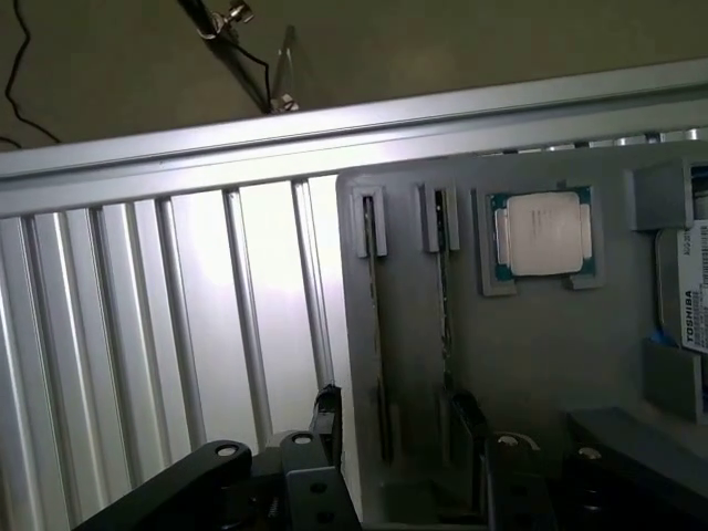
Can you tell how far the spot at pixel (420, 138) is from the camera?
Roughly 24.2 cm.

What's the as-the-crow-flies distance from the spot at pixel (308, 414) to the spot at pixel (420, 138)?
Roughly 16.9 cm.

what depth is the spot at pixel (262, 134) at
Roughly 24.3 cm.

